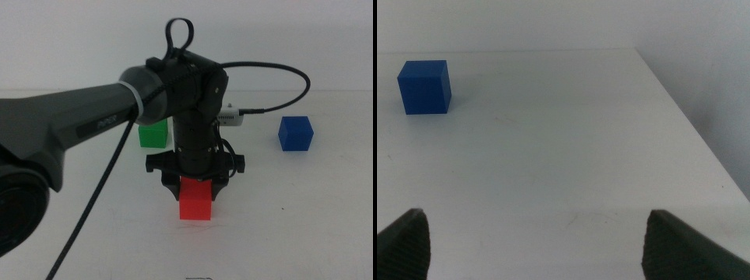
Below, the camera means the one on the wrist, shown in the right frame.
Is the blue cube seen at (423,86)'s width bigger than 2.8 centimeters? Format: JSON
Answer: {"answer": true}
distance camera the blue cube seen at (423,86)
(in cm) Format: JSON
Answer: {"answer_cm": 43}
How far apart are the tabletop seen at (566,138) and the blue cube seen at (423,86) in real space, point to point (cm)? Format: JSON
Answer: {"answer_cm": 18}
